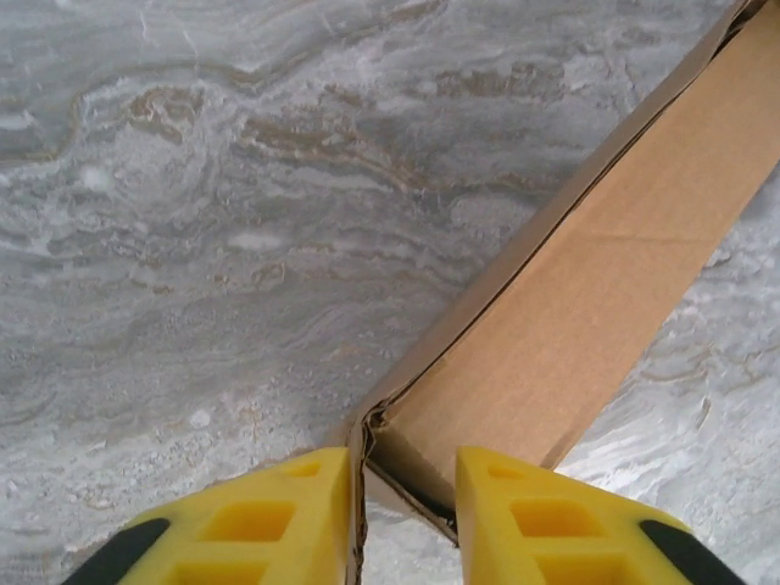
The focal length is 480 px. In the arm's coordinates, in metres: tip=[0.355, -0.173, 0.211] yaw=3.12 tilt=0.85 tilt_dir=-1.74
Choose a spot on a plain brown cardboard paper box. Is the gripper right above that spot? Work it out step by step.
Plain brown cardboard paper box: pixel (659, 232)
Where the gripper would land: (348, 484)
Offset right in the picture ≈ 0.097 m
Offset up in the picture ≈ 0.080 m
Picture right, in the arm's axes = (cos(yaw), sin(yaw)) = (cos(3.12), sin(3.12)) = (-1.000, 0.022)
Picture up, in the arm's axes = (-sin(yaw), cos(yaw)) = (-0.022, -1.000)
Move = offset right × picture right + offset up × picture up = 0.097 × (-1.000, 0.022) + 0.080 × (-0.022, -1.000) = (-0.099, -0.078) m
New position = tip + move = (0.355, -0.173) + (-0.099, -0.078) = (0.256, -0.251) m
Distance to move = √((-0.099)² + (-0.078)²) = 0.126 m
Lined up (within 0.02 m)? 0.126 ≥ 0.02, so no
